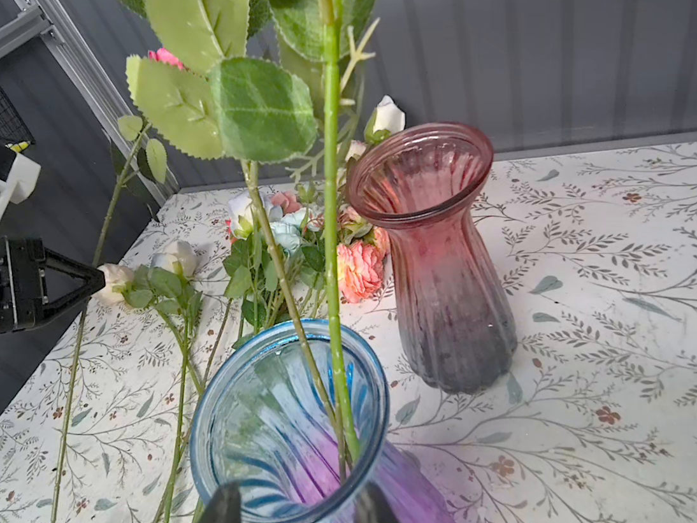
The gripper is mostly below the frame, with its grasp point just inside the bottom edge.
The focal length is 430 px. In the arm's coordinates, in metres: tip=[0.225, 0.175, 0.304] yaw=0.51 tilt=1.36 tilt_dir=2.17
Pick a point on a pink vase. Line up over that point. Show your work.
Pink vase: pixel (416, 183)
Spot straight below the gripper: below the picture
Error right in the picture ≈ 0.060 m
Error up in the picture ≈ 0.249 m
Picture right, in the arm's axes = (cos(yaw), sin(yaw)) = (cos(0.51), sin(0.51)) = (0.873, 0.488)
Picture up, in the arm's axes = (-sin(yaw), cos(yaw)) = (-0.488, 0.873)
Move = error right × picture right + error up × picture up = 0.060 × (0.873, 0.488) + 0.249 × (-0.488, 0.873) = (-0.069, 0.247) m
Goal = tip + move = (0.225, 0.175) + (-0.069, 0.247) = (0.156, 0.422) m
Distance to move = √((-0.069)² + 0.247²) = 0.256 m
Lined up before the move (within 0.02 m)? 0.256 ≥ 0.02, so no
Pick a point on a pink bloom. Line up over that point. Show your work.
Pink bloom: pixel (360, 260)
Spot straight below the gripper: below the picture
Error right in the picture ≈ -0.013 m
Error up in the picture ≈ 0.347 m
Picture right, in the arm's axes = (cos(yaw), sin(yaw)) = (cos(0.51), sin(0.51)) = (0.873, 0.488)
Picture up, in the arm's axes = (-sin(yaw), cos(yaw)) = (-0.488, 0.873)
Move = error right × picture right + error up × picture up = -0.013 × (0.873, 0.488) + 0.347 × (-0.488, 0.873) = (-0.181, 0.297) m
Goal = tip + move = (0.225, 0.175) + (-0.181, 0.297) = (0.044, 0.472) m
Distance to move = √((-0.181)² + 0.297²) = 0.348 m
Lined up before the move (within 0.02 m)? 0.348 ≥ 0.02, so no
